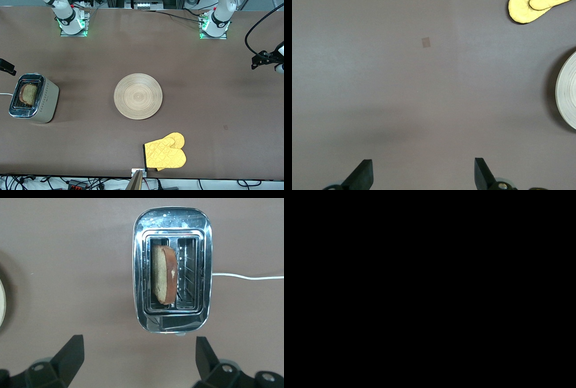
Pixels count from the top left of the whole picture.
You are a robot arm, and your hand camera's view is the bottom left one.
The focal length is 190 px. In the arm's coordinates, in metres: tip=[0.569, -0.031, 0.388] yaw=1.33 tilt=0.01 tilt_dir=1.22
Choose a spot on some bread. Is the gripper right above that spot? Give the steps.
Bread: at (163, 274)
Spot straight below the gripper: (146, 288)
Gap right in the image ≈ 0.031 m
Gap up in the image ≈ 0.032 m
Image right, in the arm's axes = (cos(yaw), sin(yaw)) = (cos(1.33), sin(1.33)) = (0.238, 0.971)
Image up, in the arm's axes = (-sin(yaw), cos(yaw)) = (-0.971, 0.238)
Move = gap right × image right + gap up × image up = 0.031 × (0.238, 0.971) + 0.032 × (-0.971, 0.238) = (-0.024, 0.038) m
Goal = tip + move = (0.569, -0.031) + (-0.024, 0.038) = (0.545, 0.007) m
Distance to move = √((-0.024)² + 0.038²) = 0.045 m
Lined up (within 0.02 m)? 0.045 ≥ 0.02, so no
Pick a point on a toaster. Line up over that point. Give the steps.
Toaster: at (204, 271)
Spot straight below the gripper: (146, 288)
Gap right in the image ≈ 0.114 m
Gap up in the image ≈ 0.034 m
Image right, in the arm's axes = (cos(yaw), sin(yaw)) = (cos(1.33), sin(1.33)) = (0.238, 0.971)
Image up, in the arm's axes = (-sin(yaw), cos(yaw)) = (-0.971, 0.238)
Move = gap right × image right + gap up × image up = 0.114 × (0.238, 0.971) + 0.034 × (-0.971, 0.238) = (-0.006, 0.119) m
Goal = tip + move = (0.569, -0.031) + (-0.006, 0.119) = (0.563, 0.088) m
Distance to move = √((-0.006)² + 0.119²) = 0.119 m
Lined up before the move (within 0.02 m)? 0.119 ≥ 0.02, so no
